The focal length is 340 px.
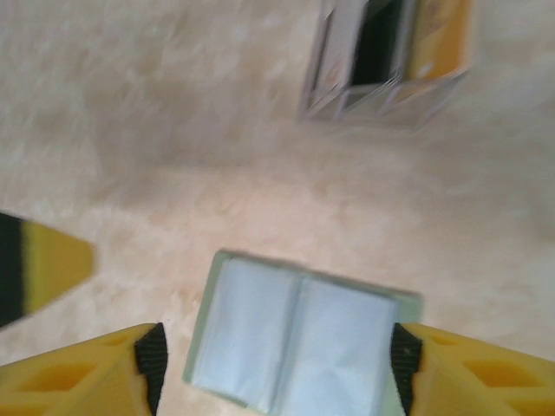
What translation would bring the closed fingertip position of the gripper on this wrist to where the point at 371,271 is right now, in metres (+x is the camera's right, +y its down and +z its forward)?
(0.065, 0.007, 0.145)

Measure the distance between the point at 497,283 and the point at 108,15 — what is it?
1.608 ft

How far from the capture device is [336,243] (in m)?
0.251

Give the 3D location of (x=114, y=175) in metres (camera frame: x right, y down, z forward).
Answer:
(-0.166, -0.037, 0.346)

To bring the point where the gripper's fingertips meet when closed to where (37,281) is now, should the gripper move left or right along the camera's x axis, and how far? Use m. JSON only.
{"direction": "left", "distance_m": 0.090}

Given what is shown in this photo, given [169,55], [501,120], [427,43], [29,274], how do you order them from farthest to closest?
[169,55]
[501,120]
[427,43]
[29,274]

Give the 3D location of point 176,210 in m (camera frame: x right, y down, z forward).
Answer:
(-0.092, -0.001, 0.309)

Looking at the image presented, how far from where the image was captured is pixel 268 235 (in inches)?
10.71

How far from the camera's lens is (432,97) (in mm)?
207

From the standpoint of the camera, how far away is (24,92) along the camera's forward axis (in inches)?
17.22

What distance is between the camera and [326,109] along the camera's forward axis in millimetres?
253

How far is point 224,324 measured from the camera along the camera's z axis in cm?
26.0

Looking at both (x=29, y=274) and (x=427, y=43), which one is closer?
(x=29, y=274)

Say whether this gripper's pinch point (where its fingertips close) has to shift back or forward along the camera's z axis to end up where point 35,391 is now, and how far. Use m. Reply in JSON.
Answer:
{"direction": "back", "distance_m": 0.033}

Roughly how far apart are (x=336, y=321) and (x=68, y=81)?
1.364 ft

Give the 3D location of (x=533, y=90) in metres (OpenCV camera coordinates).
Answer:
(0.173, -0.082, 0.228)

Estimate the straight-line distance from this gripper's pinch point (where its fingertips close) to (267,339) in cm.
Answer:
16.3

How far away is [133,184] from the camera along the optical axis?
334 mm

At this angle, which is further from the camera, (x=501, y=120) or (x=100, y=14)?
(x=100, y=14)

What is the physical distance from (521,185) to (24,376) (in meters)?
0.262

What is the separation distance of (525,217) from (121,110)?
37.5 centimetres

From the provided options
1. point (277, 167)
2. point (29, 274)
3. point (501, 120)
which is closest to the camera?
point (29, 274)

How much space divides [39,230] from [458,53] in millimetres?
217

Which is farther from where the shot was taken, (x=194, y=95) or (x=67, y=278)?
(x=194, y=95)

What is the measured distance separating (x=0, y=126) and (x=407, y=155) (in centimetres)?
49.7

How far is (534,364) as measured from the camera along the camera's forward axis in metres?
0.067

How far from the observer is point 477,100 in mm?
239
